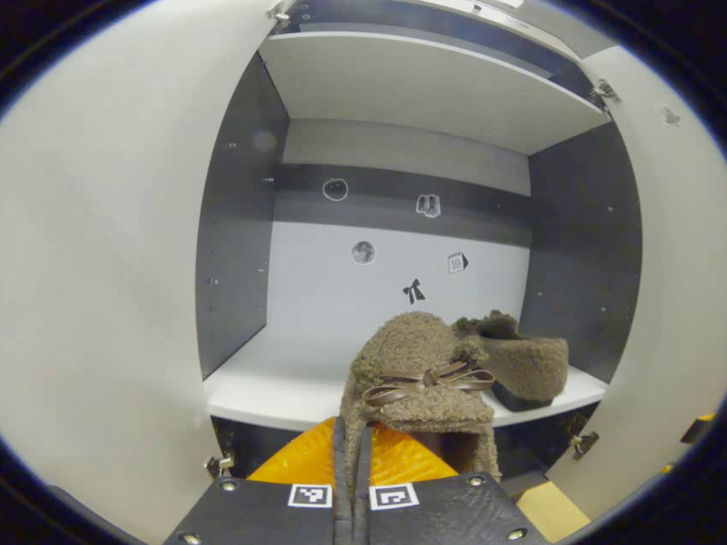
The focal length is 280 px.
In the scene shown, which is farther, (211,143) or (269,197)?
(269,197)

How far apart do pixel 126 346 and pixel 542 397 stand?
1.123 ft

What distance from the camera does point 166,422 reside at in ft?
0.428

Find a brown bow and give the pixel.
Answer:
(430, 379)

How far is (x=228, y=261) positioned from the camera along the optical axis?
0.980 feet

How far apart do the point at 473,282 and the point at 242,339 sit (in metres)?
0.436

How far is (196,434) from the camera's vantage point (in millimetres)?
170

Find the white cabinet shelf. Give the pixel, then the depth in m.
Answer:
(275, 380), 0.273 m

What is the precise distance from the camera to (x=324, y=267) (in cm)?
48.7

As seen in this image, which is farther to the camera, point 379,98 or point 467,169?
point 467,169

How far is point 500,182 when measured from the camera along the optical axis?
19.57 inches

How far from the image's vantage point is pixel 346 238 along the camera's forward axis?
0.485 metres

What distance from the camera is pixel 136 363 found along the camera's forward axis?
11.3cm

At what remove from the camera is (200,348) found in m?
0.235

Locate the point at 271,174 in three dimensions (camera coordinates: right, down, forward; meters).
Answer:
(-0.153, -0.191, 0.414)

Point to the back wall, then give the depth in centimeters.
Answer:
(386, 262), 49.5 centimeters

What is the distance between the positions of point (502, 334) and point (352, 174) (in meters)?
0.392

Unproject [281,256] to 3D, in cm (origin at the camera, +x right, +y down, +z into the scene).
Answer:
(-14.9, -3.3, 47.9)

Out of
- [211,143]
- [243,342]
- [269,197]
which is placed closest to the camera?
[211,143]

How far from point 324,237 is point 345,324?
0.189m
